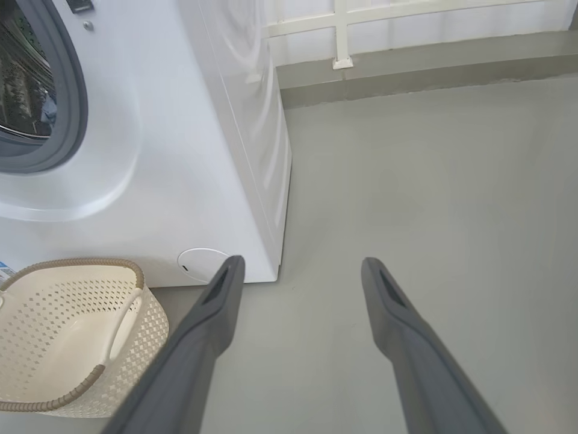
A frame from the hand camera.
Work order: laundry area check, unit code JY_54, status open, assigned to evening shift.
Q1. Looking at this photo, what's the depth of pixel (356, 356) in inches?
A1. 16.5 inches

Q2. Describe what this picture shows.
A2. Two dark gripper fingers reach over a plain grey floor, with a white front-loading machine, a cream basket and a white railing nearby.

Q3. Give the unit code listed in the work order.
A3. JY_54

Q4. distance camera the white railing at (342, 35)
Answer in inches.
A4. 34.6 inches

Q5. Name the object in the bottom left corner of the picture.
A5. It is a cream plastic basket with small holes and a brown rim.

